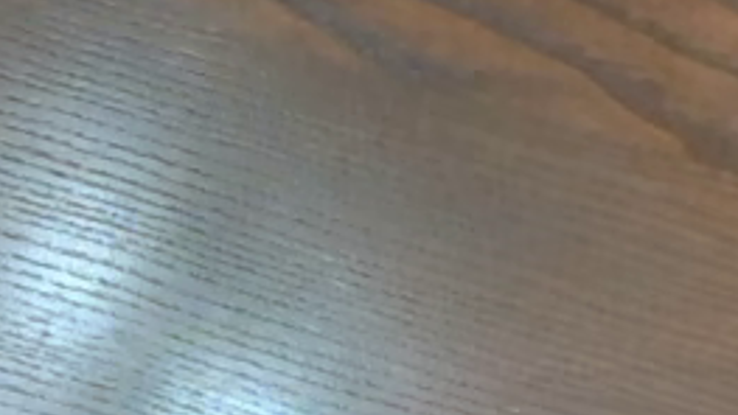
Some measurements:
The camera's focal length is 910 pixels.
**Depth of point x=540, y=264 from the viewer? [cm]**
about 26.3 cm

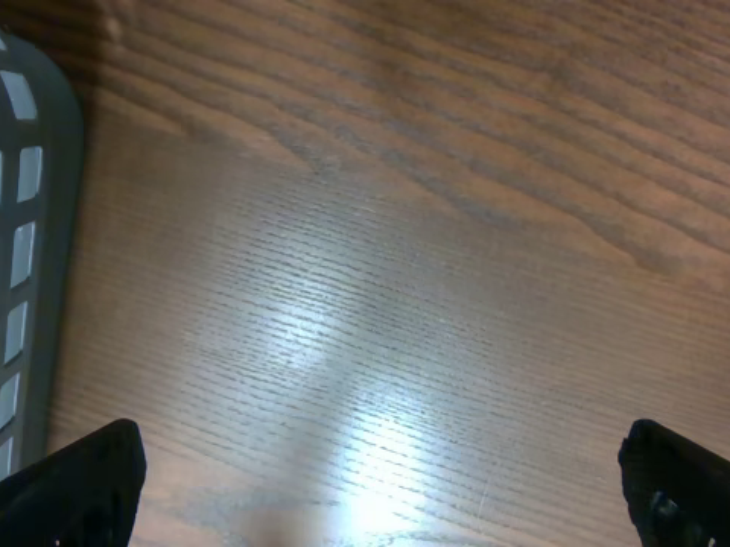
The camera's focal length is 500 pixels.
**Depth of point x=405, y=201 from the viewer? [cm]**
about 23.7 cm

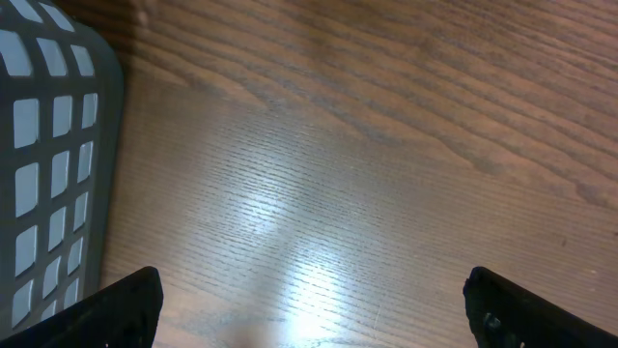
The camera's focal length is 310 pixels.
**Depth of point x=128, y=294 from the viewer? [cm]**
about 8.3 cm

